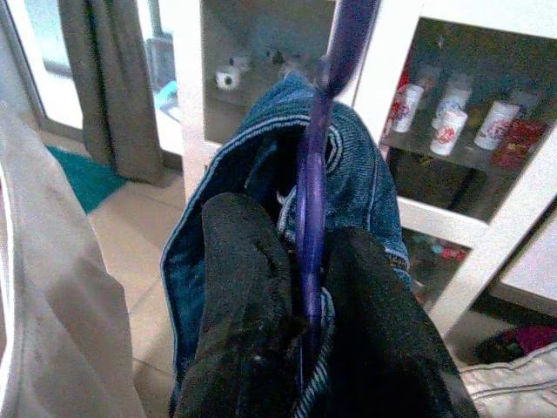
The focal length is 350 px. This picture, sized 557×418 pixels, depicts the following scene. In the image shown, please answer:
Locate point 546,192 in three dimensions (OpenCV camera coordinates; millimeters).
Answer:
(452, -23, 591)

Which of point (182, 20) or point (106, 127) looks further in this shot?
point (106, 127)

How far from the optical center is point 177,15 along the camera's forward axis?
65.1 centimetres

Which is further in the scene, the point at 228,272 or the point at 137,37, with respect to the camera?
the point at 137,37

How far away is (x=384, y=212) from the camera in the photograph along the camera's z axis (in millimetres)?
114

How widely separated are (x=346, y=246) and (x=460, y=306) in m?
0.817

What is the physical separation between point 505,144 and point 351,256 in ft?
2.221

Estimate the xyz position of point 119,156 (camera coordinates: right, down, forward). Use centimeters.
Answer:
(-56.9, -17.6, 126.2)

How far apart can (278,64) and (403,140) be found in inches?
11.37

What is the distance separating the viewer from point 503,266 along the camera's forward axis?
71.1 cm

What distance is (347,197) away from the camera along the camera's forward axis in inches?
4.02

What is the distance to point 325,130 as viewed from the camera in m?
0.082

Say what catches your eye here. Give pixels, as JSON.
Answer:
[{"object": "purple hanger", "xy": [315, 175]}]

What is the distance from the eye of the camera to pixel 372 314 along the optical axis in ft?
0.213

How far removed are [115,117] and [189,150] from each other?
51.9 cm

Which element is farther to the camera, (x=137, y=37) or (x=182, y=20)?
(x=137, y=37)

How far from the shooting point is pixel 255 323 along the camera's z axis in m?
0.057

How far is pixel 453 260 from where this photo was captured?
2.401ft
